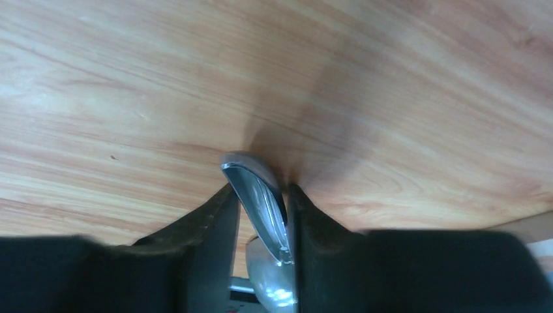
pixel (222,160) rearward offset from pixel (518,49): 0.043 m
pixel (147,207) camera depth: 0.170 m
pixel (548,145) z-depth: 0.117 m
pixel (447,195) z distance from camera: 0.147 m
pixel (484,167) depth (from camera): 0.130 m
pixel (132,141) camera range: 0.125 m
